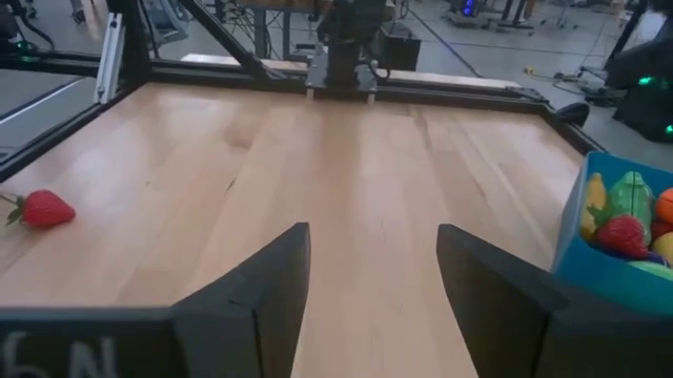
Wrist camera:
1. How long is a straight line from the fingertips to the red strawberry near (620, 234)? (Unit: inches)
Approximately 11.4 in.
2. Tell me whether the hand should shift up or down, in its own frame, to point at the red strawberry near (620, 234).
Down.
